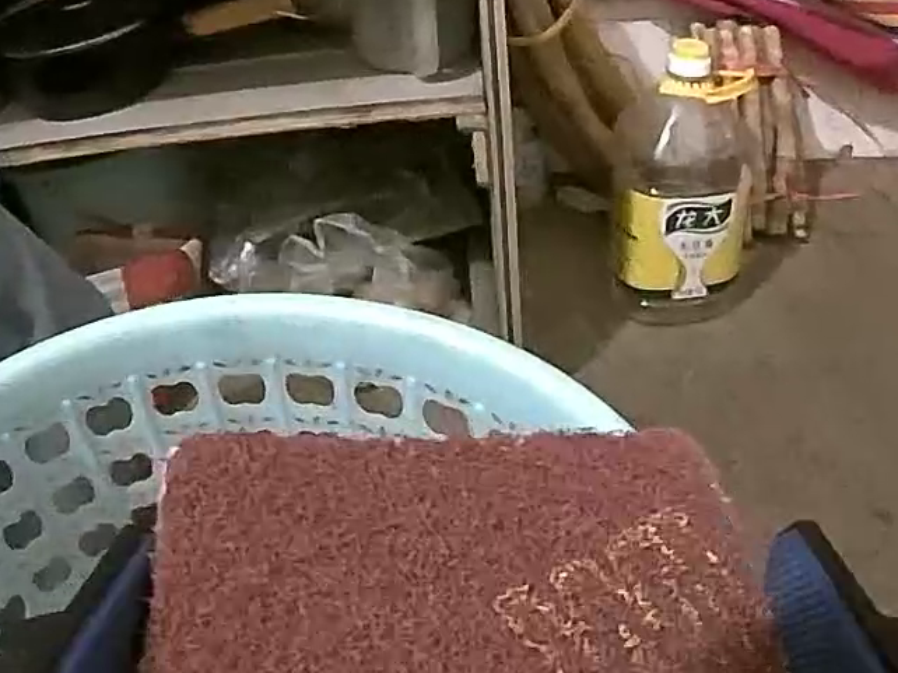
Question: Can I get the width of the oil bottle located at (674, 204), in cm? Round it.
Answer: 15 centimeters

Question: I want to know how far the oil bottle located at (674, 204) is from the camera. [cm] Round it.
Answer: 93 centimeters

